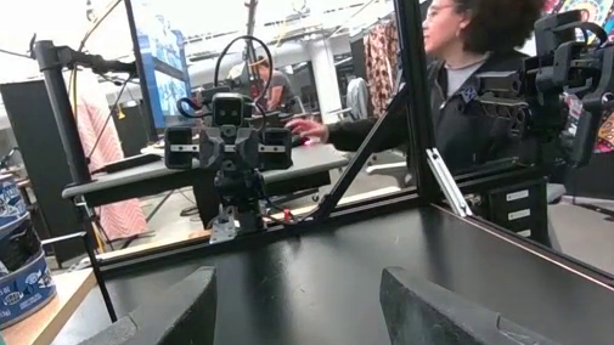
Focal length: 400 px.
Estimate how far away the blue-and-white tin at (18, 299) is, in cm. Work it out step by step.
Physical span ≈ 3.2 cm
Edge pixels: (6, 276), (27, 316)
Span in pixels = √((27 - 6)² + (316 - 276)²) = 45 px
Depth = focal length · physical span / span in pixels = 400 · 3.2 / 45 = 28.4 cm
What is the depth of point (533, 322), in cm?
37.5
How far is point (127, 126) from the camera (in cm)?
392.4
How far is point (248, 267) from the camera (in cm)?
65.3
